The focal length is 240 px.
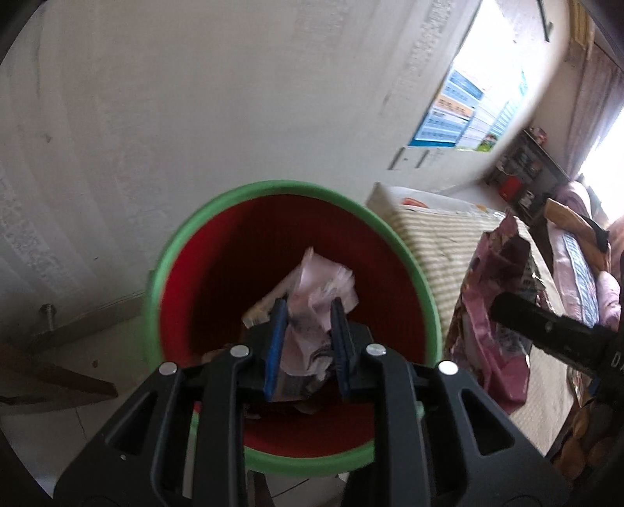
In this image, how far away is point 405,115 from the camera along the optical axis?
500mm

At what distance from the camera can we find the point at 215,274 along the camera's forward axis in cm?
24.5

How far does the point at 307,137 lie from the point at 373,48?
0.694 ft

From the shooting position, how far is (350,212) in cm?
24.0

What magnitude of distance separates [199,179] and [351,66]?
1.042ft

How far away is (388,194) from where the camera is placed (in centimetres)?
32.8

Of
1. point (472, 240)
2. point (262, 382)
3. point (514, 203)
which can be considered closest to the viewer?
point (262, 382)

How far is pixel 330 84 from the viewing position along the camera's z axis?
33.4 centimetres

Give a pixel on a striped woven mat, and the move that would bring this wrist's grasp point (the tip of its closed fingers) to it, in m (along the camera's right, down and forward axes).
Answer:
[441, 250], offset (0.175, -0.028, 0.157)

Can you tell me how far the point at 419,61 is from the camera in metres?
0.362

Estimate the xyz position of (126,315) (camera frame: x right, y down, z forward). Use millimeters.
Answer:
(-485, 186, 478)

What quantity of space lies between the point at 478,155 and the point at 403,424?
5.213ft

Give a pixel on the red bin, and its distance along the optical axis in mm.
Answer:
(218, 281), 259 mm

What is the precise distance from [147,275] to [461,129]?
3.706ft

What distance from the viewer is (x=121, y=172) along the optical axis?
0.250m

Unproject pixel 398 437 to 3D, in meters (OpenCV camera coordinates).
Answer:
(0.020, 0.044, 0.039)

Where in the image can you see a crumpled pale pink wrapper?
(312, 312)

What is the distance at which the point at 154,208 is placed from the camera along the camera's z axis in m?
0.337

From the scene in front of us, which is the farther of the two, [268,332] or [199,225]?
[199,225]

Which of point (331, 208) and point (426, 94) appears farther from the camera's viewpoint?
point (426, 94)
